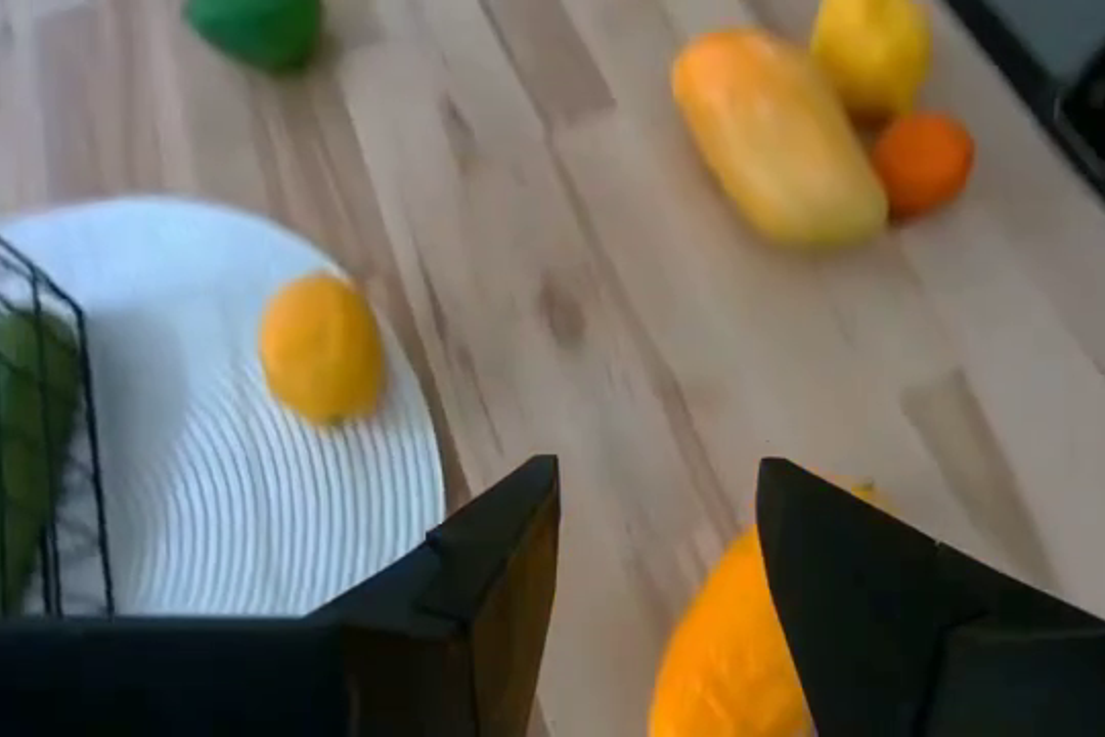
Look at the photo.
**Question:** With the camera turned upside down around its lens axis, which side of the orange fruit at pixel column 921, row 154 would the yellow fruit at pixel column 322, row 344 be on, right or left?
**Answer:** right

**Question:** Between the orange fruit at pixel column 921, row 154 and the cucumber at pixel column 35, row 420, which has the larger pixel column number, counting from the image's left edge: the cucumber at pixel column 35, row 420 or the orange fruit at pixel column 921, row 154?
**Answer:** the orange fruit

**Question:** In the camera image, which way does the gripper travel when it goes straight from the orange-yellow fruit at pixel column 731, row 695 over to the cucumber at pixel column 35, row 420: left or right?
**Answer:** left

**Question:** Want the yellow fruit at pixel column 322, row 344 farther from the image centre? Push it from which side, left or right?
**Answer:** right

